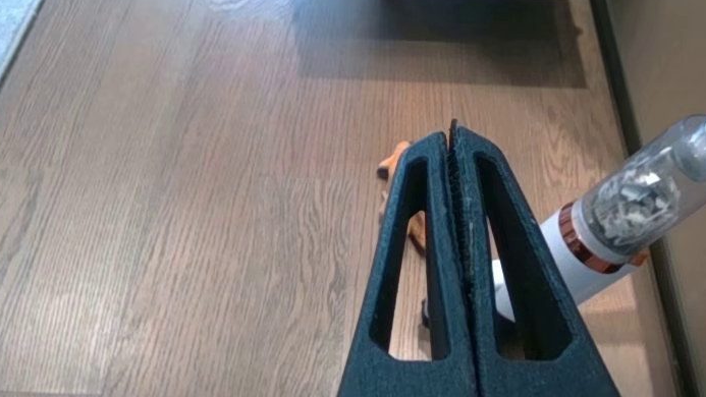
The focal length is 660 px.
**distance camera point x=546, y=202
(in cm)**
85.8 centimeters

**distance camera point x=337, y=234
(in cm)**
83.1 centimeters

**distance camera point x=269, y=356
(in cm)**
74.4 centimeters

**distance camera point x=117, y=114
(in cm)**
94.7 centimeters

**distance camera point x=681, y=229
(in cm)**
71.8 centimeters

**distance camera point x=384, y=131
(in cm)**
92.5 centimeters

